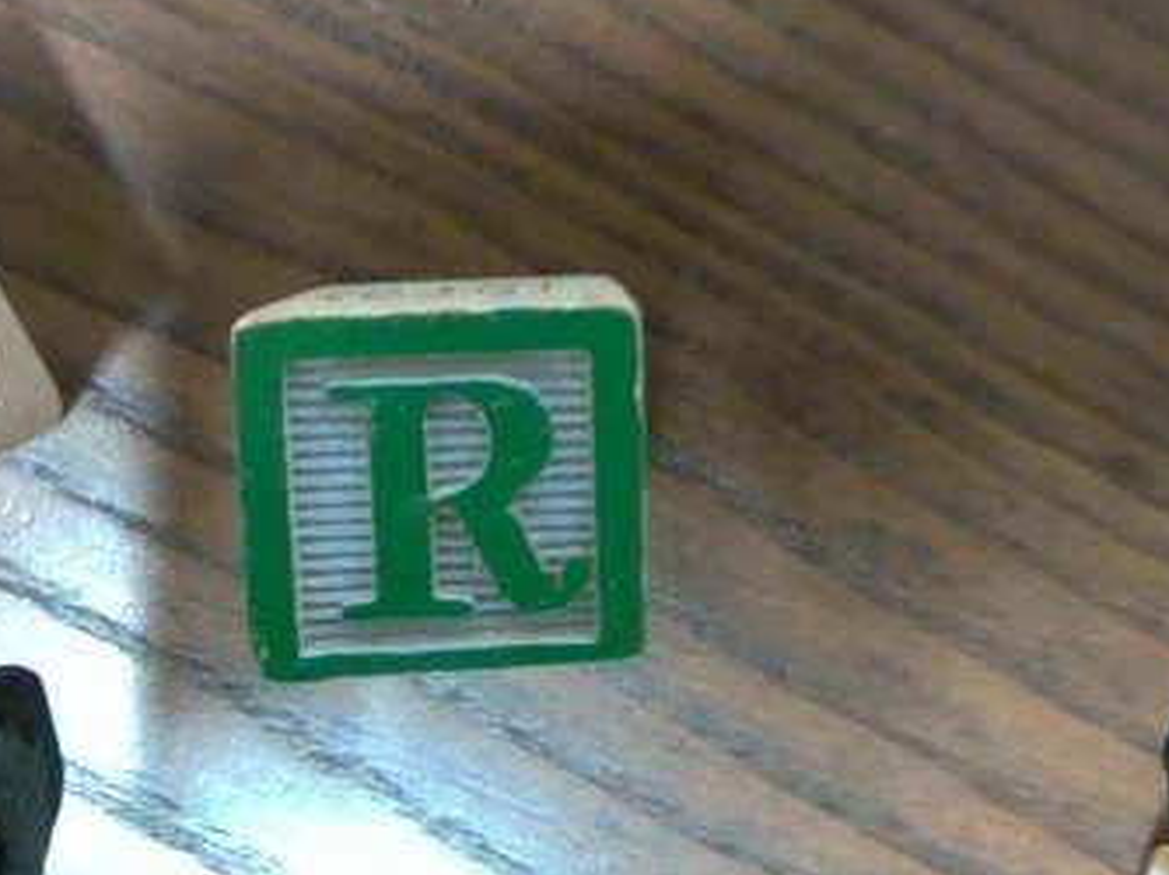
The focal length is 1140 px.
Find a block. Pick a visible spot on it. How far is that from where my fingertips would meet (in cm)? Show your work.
Where the fingertips would meet: at (593, 739), depth ~ 9.5 cm
Block: at (435, 393), depth ~ 8.2 cm
Ahead = object depth - fingertip depth = 8.2 - 9.5 = -1.3 cm
Right of the fingertips ~ -1.1 cm
Down from the fingertips ~ -3.0 cm
Distance = sqrt(ahead**2 + right**2 + down**2) = sqrt((-1.3)**2 + (-1.1)**2 + (-3.0)**2) = 3.4 cm
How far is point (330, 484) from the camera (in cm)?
8.4
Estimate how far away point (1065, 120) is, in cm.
11.4
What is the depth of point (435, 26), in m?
0.110
